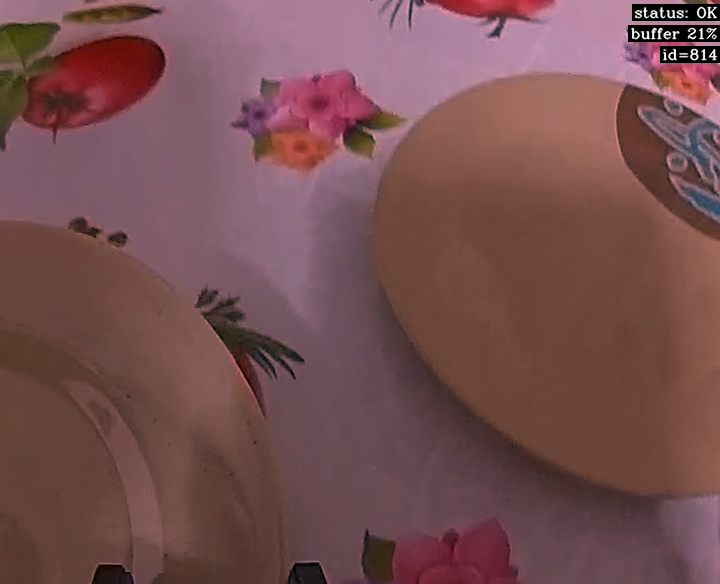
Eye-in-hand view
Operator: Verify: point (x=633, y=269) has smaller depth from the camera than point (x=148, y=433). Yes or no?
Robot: No.
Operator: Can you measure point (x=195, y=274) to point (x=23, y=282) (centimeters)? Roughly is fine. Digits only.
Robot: 7
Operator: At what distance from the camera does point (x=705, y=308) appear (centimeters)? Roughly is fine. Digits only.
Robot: 18
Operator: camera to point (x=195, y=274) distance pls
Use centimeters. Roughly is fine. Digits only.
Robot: 20
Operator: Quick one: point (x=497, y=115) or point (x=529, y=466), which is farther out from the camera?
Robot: point (x=497, y=115)
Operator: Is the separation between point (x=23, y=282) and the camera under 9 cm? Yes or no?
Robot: No.
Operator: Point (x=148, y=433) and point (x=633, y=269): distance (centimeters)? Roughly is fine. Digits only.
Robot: 15
